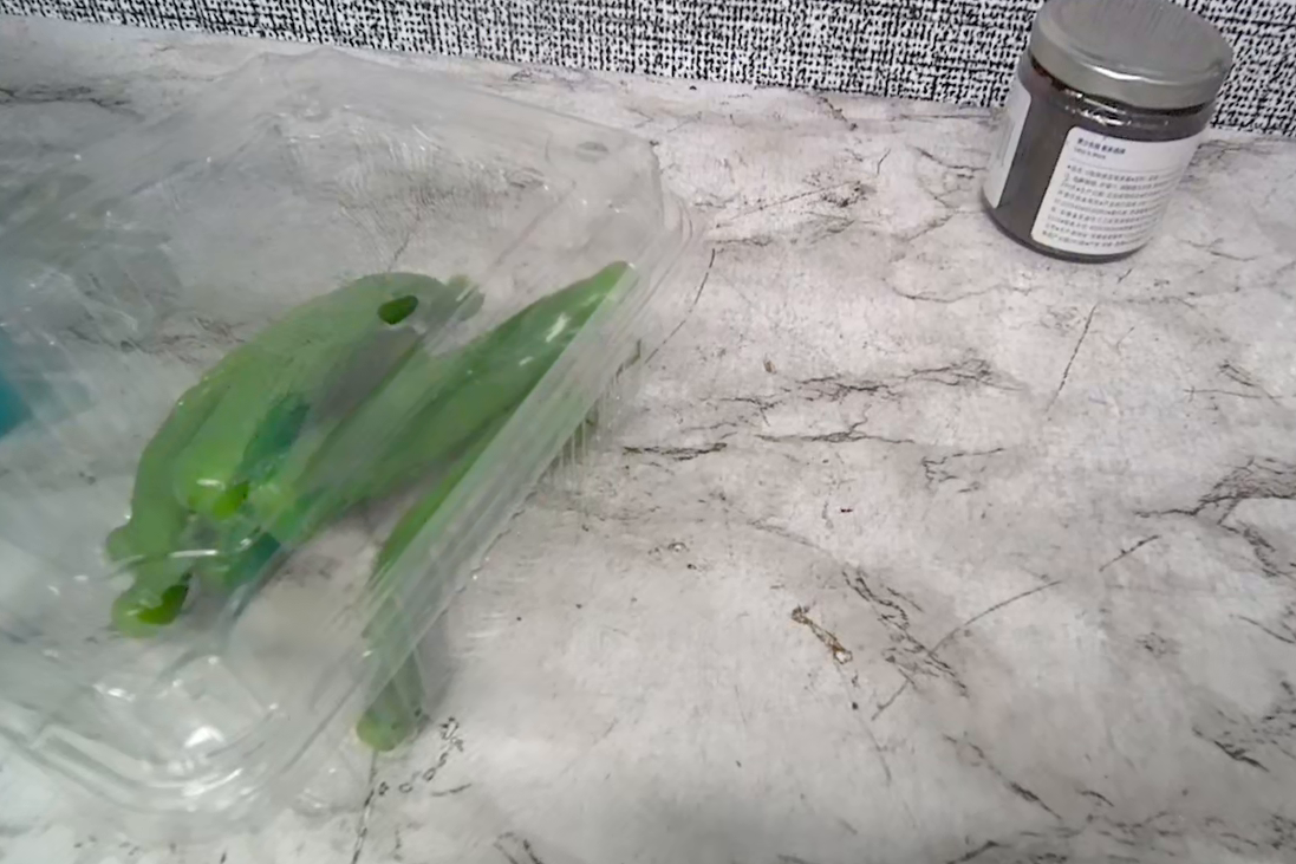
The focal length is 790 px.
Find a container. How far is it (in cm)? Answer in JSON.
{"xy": [1126, 65], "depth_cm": 25.3}
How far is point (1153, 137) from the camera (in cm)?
26.4
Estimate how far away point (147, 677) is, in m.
0.183
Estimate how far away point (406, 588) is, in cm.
18.3
